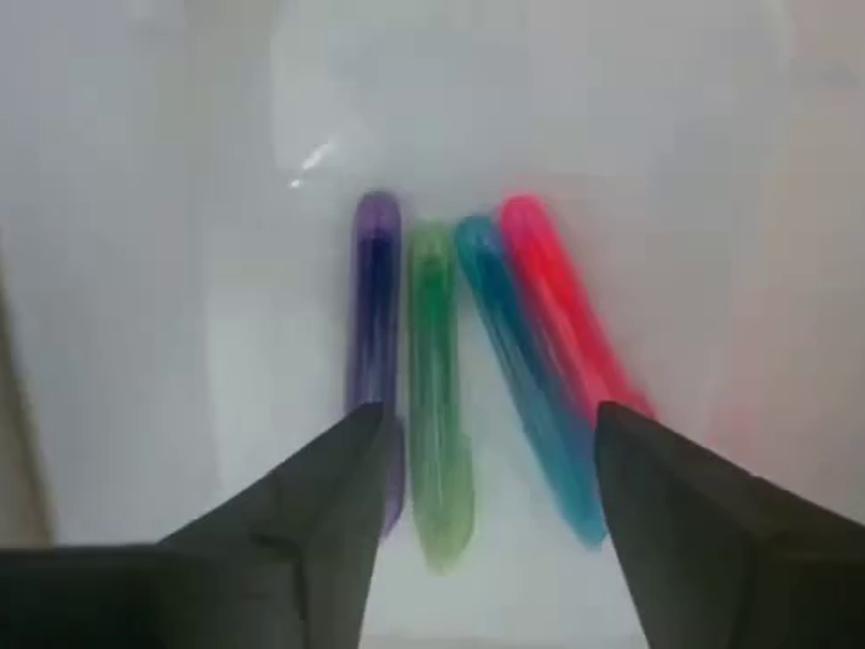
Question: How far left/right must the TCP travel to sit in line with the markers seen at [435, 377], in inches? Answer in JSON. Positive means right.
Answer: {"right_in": -0.4}

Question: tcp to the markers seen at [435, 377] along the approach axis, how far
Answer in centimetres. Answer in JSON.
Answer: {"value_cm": 2.5}

